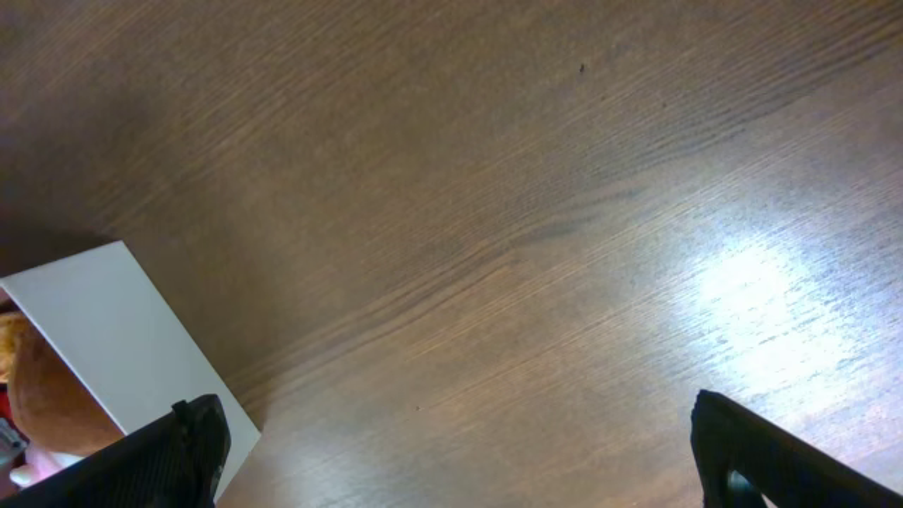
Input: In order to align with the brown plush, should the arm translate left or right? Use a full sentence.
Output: For alignment with the brown plush, the direction of travel is left.
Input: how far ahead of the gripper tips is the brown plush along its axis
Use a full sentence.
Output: The remaining forward travel before the fingers are even with the brown plush is 16 cm.
